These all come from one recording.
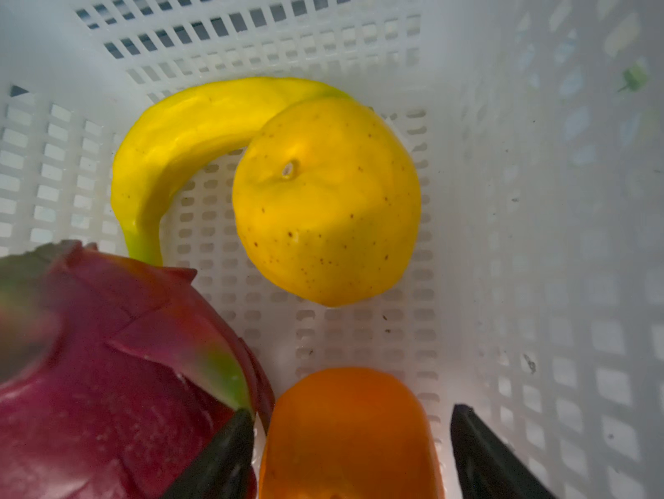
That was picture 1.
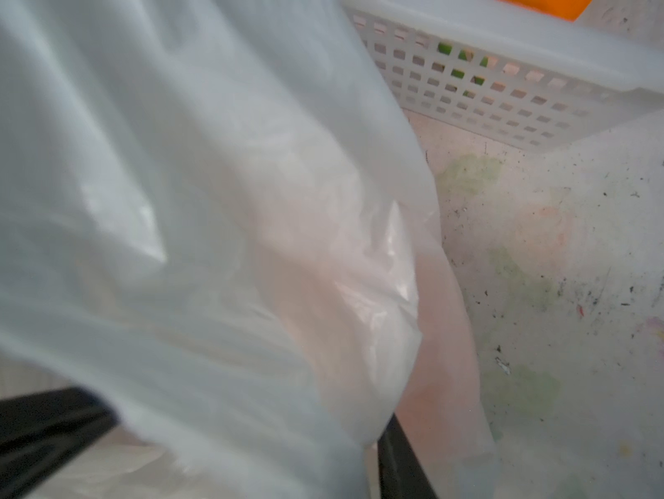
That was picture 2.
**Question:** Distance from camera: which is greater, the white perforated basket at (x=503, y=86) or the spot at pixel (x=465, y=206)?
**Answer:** The spot at pixel (x=465, y=206) is the farther one.

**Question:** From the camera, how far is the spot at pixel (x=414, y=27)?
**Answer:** 106 mm or so.

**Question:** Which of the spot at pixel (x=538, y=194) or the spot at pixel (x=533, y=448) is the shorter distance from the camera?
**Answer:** The spot at pixel (x=533, y=448) is in front.

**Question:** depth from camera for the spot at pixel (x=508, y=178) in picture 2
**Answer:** Roughly 196 mm.

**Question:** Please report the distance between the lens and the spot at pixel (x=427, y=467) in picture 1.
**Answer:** Around 86 mm.

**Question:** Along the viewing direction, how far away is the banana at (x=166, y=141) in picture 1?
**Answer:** That's 152 mm.

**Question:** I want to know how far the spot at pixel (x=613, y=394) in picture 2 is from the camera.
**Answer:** Roughly 163 mm.

